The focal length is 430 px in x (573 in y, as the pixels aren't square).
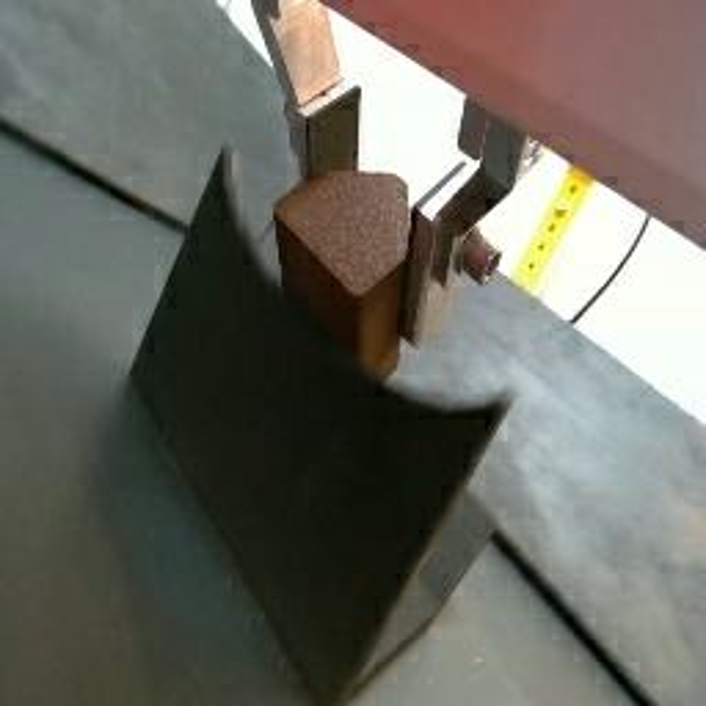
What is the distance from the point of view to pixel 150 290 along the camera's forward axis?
0.244m

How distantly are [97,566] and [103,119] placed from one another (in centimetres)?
31.8

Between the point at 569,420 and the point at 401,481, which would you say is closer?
the point at 401,481

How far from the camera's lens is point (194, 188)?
0.403m

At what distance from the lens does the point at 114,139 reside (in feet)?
1.106

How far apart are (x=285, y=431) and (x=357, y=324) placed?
33mm

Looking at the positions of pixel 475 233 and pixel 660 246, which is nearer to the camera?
pixel 475 233

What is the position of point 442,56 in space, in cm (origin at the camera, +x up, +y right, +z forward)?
(3.9, 1.7, 7.5)

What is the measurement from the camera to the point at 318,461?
11.9 cm

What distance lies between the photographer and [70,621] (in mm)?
86

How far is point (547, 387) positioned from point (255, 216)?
1.054 feet

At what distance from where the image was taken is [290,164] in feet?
1.766

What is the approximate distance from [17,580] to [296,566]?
0.062 meters

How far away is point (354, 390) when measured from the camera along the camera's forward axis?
0.381 ft

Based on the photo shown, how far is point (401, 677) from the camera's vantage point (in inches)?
5.38

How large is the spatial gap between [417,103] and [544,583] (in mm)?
564

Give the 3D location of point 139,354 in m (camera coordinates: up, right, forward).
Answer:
(0.001, -0.079, 0.166)

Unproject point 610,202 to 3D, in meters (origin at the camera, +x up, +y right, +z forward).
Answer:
(0.140, 0.323, 0.520)

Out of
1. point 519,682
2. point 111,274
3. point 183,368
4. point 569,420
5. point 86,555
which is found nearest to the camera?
point 86,555

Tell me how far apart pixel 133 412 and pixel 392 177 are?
10.7cm

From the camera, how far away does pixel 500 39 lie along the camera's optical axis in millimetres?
67

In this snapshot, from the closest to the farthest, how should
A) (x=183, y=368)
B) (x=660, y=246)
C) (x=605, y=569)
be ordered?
(x=183, y=368)
(x=605, y=569)
(x=660, y=246)

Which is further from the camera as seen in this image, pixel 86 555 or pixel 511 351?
pixel 511 351
